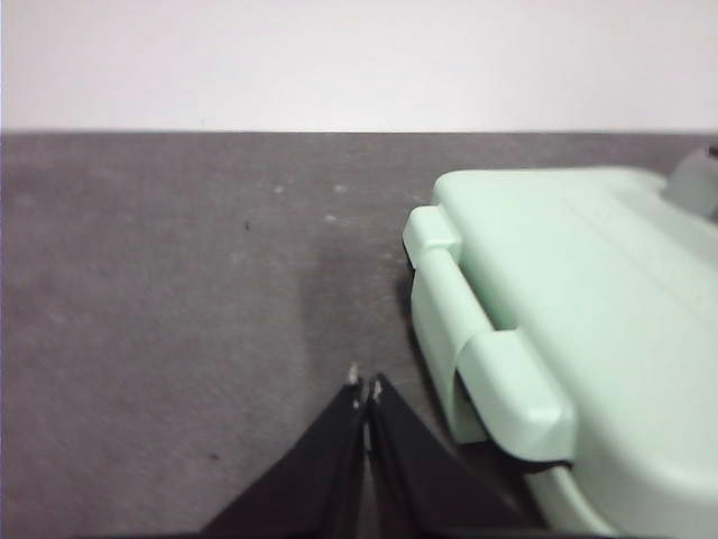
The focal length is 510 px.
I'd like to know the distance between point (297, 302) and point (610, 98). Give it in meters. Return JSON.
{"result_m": 0.615}
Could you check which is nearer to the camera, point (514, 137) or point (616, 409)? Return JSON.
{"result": "point (616, 409)"}
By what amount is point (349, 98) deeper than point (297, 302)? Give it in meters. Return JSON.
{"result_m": 0.321}
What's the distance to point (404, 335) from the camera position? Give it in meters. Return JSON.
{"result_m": 0.332}
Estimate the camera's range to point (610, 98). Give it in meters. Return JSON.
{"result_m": 0.739}
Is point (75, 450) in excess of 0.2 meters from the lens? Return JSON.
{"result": true}
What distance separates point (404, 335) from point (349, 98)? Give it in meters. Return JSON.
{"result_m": 0.443}
